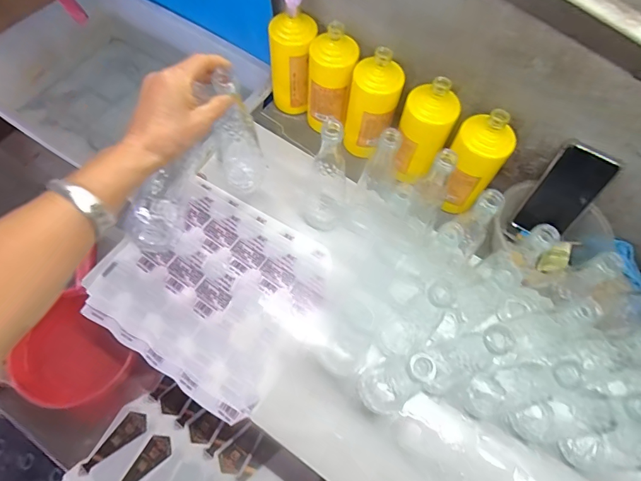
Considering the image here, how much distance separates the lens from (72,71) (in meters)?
0.922

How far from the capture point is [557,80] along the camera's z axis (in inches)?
20.88

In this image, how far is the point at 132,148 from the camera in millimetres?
355

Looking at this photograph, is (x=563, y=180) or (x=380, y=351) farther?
(x=563, y=180)

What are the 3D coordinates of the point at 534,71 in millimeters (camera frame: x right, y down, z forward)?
(278, -221, 537)

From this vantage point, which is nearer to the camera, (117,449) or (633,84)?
(633,84)

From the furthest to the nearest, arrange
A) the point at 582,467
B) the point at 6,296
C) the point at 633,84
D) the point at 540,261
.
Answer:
the point at 540,261, the point at 582,467, the point at 633,84, the point at 6,296

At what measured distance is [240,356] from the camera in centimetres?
58.8

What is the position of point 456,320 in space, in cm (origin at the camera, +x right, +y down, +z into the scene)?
(19.0, 11.2, 57.6)

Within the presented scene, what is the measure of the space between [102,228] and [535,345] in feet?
1.682

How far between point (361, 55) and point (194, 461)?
0.684 m

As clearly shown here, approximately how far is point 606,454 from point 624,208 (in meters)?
0.335

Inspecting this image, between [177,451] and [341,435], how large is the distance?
0.257 metres

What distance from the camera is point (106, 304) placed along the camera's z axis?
0.611 meters

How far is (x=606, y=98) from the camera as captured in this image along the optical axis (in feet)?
1.656

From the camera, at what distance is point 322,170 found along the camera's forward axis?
0.549 m

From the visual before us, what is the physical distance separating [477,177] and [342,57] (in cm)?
28.0

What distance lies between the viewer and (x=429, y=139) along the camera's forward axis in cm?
63.3

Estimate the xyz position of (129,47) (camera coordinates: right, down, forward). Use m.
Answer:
(-0.454, -0.458, 0.977)

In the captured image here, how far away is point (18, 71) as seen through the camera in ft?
2.848

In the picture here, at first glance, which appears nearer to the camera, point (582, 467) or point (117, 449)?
point (582, 467)

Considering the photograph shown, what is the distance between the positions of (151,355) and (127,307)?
8.2cm

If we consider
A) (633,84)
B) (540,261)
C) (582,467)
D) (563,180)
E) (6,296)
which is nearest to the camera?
(6,296)
